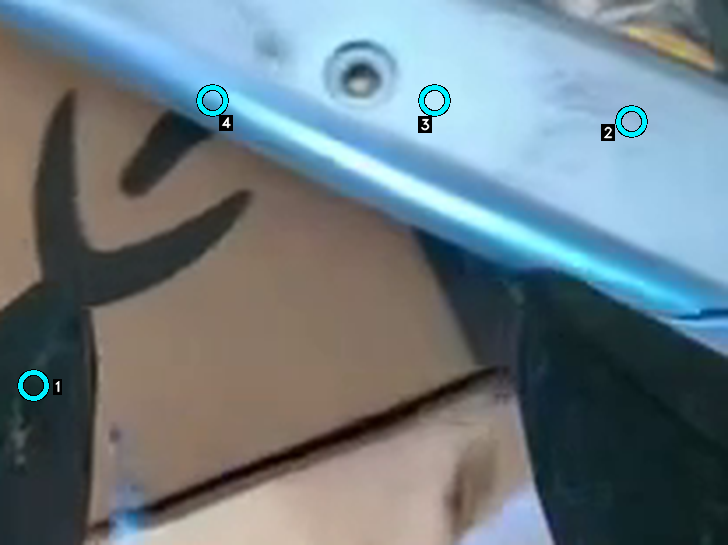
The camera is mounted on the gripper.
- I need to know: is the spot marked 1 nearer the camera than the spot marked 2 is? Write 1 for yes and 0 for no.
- 1
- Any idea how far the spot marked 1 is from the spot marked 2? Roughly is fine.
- 9 centimeters
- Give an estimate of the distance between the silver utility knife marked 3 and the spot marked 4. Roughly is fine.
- 3 centimeters
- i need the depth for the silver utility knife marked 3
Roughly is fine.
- 15 centimeters
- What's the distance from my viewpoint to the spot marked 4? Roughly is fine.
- 15 centimeters
